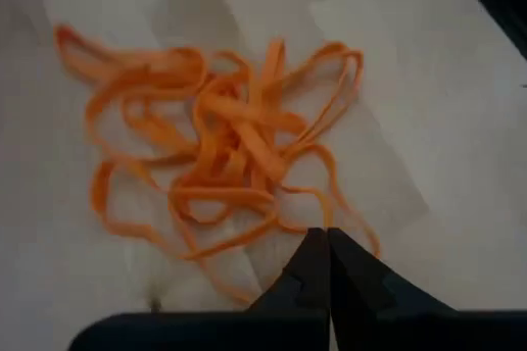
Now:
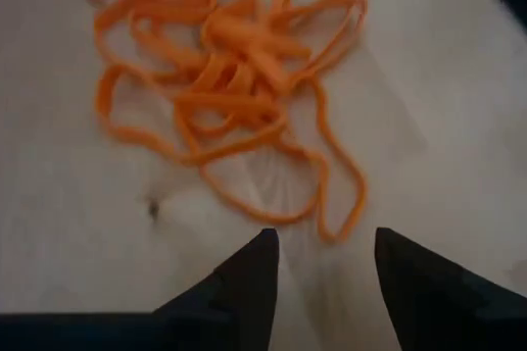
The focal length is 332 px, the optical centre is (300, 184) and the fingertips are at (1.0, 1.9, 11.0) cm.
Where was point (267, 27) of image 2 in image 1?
[260, 96]
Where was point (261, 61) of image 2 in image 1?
[253, 150]
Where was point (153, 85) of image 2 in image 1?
[148, 176]
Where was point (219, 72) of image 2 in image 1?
[212, 160]
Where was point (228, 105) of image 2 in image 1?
[223, 195]
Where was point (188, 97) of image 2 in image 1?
[183, 191]
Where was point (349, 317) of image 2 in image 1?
out of view
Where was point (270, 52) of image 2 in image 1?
[262, 135]
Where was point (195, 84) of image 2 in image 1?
[190, 172]
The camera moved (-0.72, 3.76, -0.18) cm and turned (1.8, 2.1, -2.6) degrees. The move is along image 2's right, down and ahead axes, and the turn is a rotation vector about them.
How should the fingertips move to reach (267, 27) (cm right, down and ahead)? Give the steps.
Match in image 1: (260, 96)
Lens distortion: small
Corrected for the turn = (260, 96) rotated by (-1.8, -2.1, 2.6) degrees = (252, 105)
Disparity in y = 105 - 27 = 78 px
Pixels from centre = 105 - 184 = -79 px
Depth = (focal length × move down - pixels from centre × move ahead) / disparity = (332 × 3.76 - (-79) × (-0.18)) / 78 = (1248.32 - 14.22) / 78 = 1234.1 / 78 = 15.8 cm
Right of the camera = (x - centre x) × depth / focal length = (267 - 300) × 15.8 / 332 = -1.6 cm
Down from the camera = (y - centre y) × depth / focal length = (27 - 184) × 15.8 / 332 = -7.5 cm
Offset = (right, down, depth) - fingertips = (-1.6, -7.5, 15.8) - (1.0, 1.9, 11.0) = (-2.6, -9.4, 4.8) cm
Between the fingers? no
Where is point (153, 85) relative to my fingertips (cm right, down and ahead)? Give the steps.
Match in image 1: (148, 176)
Lens distortion: small
Corrected for the turn = (148, 176) rotated by (-1.8, -2.1, 2.6) degrees = (133, 179)
Disparity in y = 179 - 85 = 94 px
Pixels from centre = 179 - 184 = -5 px
Depth = (focal length × move down - pixels from centre × move ahead) / disparity = (332 × 3.76 - (-5) × (-0.18)) / 94 = (1248.32 - 0.9) / 94 = 1247.42 / 94 = 13.3 cm
Right of the camera = (x - centre x) × depth / focal length = (153 - 300) × 13.3 / 332 = -5.9 cm
Down from the camera = (y - centre y) × depth / focal length = (85 - 184) × 13.3 / 332 = -4.0 cm
Offset = (right, down, depth) - fingertips = (-5.9, -4.0, 13.3) - (1.0, 1.9, 11.0) = (-6.9, -5.9, 2.3) cm
Between the fingers? no
